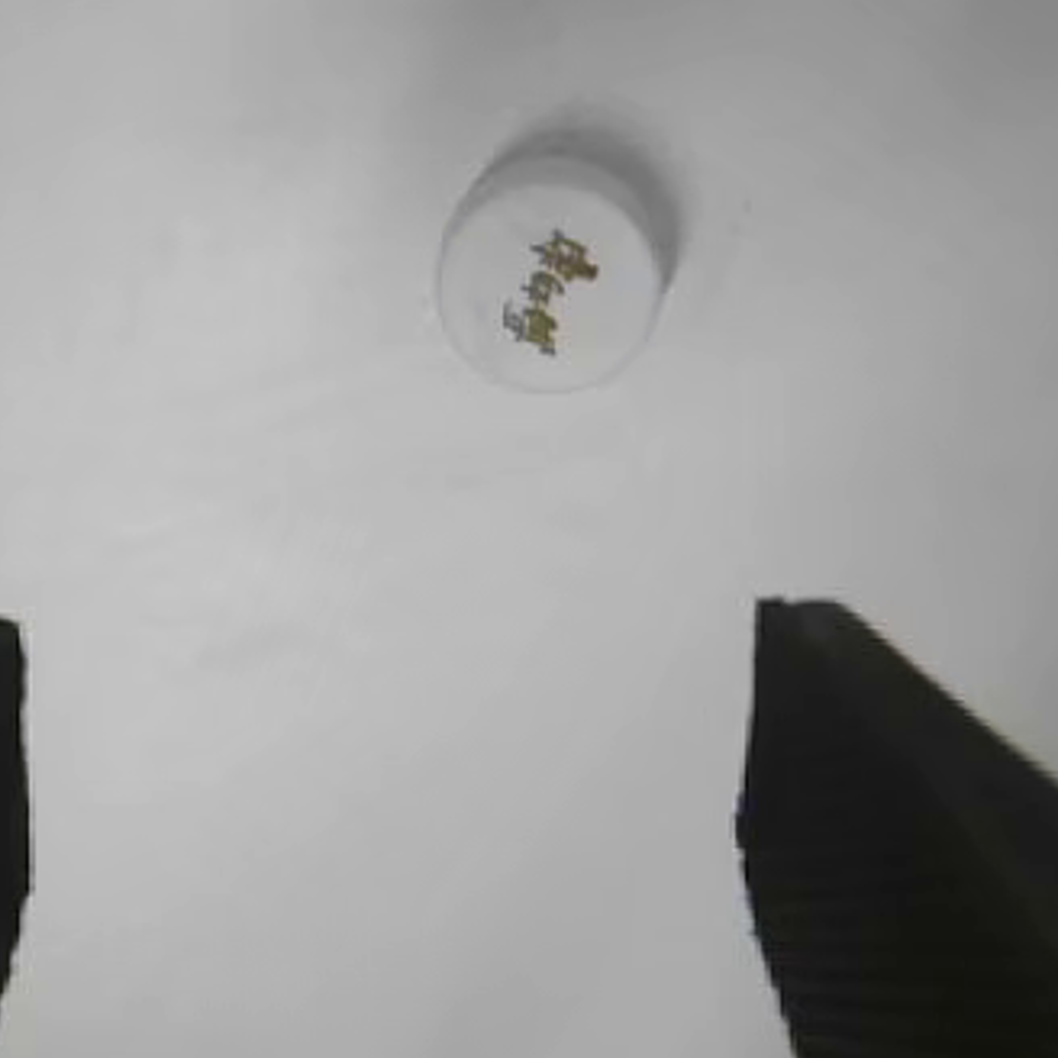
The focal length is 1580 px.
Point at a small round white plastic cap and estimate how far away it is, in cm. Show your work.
Pixel: (549, 266)
Edge pixels: (524, 389), (581, 164)
Size in pixels = sqrt((581 - 524)^2 + (389 - 164)^2) = 232 px
Real size: about 2.6 cm
Depth = focal length * real size / size in pixels = 1580 * 2.6 / 232 = 17.7 cm
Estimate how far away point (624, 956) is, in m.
0.214
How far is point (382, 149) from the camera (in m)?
0.190
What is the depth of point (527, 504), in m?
0.199
